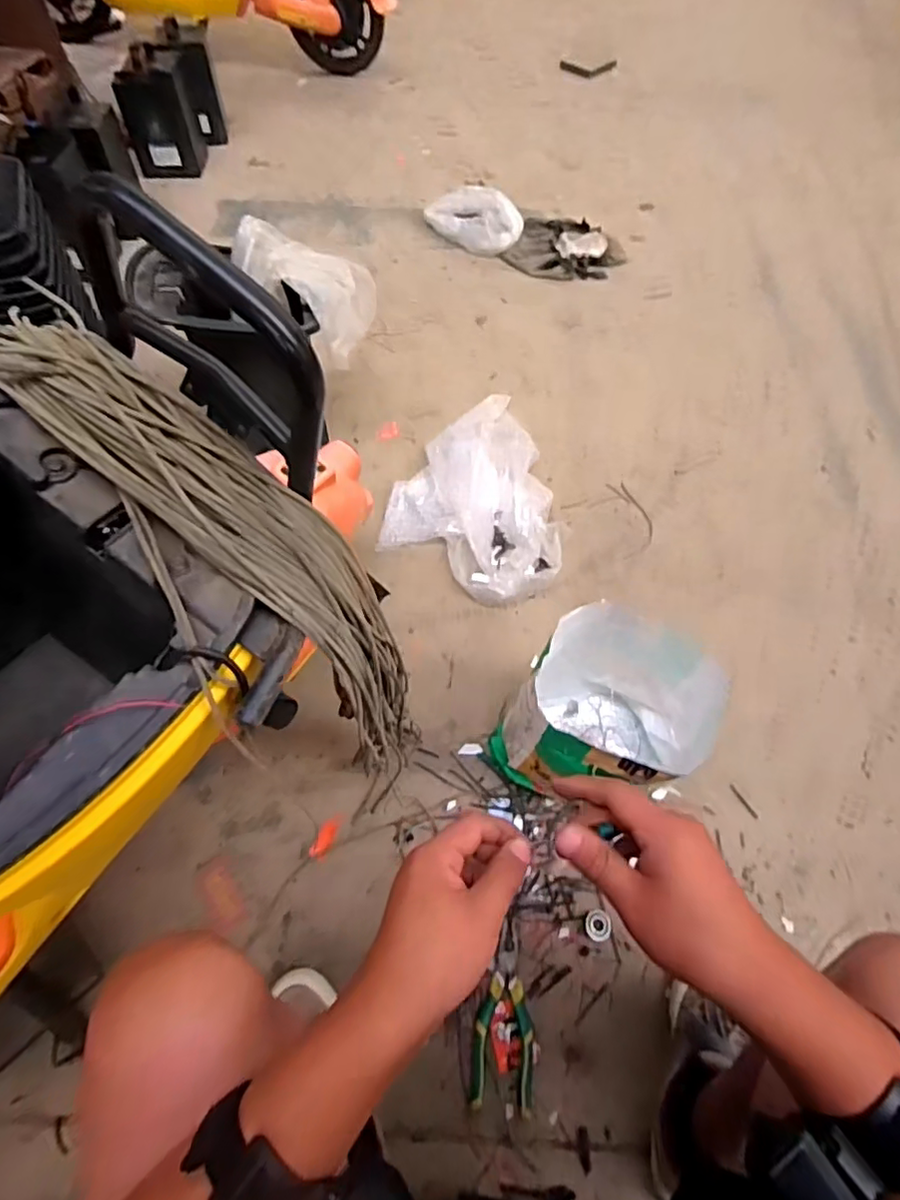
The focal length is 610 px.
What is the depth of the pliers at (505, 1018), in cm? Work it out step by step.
Opposite edges: (510, 917), (526, 1116)
True span across the view ≈ 24.7 cm
Span in the image = √((526 - 510)² + (1116 - 917)²) = 200 px
Distance = focal length × true span / span in the image = 610 × 24.7 / 200 = 75.3 cm
